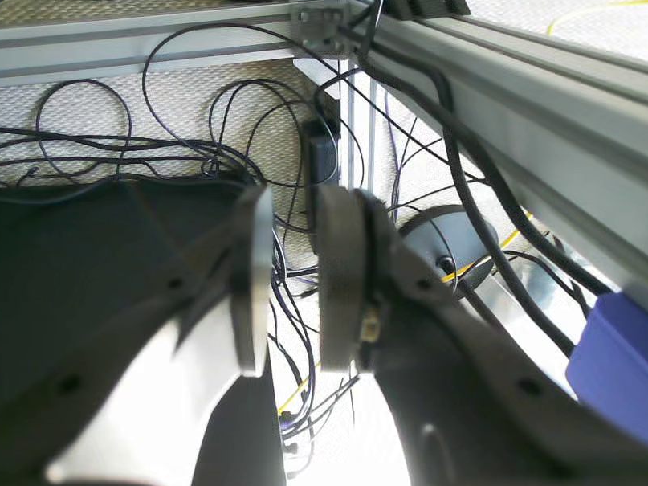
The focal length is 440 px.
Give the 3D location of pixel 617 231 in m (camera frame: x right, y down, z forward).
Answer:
(0.114, -0.004, 0.173)

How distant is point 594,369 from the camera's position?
173 millimetres

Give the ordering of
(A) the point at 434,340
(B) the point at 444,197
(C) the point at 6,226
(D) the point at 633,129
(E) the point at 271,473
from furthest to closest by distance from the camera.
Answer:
(B) the point at 444,197
(C) the point at 6,226
(E) the point at 271,473
(D) the point at 633,129
(A) the point at 434,340

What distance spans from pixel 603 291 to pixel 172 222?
47.3 centimetres

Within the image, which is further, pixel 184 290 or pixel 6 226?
pixel 6 226

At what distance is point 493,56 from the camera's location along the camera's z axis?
0.248 m

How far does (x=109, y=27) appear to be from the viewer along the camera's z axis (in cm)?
49.2

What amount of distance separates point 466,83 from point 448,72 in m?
0.024

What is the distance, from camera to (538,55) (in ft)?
0.779

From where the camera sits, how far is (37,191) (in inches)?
23.36

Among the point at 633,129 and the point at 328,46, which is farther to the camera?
the point at 328,46

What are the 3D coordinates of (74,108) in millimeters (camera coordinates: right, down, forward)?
(-346, -185, 586)

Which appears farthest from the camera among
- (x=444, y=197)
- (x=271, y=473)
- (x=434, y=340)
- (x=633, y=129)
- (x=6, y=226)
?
(x=444, y=197)

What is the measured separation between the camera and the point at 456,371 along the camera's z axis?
2.80 inches

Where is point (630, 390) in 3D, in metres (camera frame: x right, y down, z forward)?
(0.107, 0.052, 0.156)

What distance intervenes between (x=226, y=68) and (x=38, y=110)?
10.36 inches

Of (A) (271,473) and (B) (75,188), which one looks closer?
(A) (271,473)

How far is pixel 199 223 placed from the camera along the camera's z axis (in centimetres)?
53.8

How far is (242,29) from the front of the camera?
1.711 ft

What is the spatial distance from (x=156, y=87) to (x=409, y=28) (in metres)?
0.396

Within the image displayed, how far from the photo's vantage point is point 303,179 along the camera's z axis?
27.22 inches

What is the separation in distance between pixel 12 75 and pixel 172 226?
0.258m

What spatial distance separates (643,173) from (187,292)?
0.537 feet
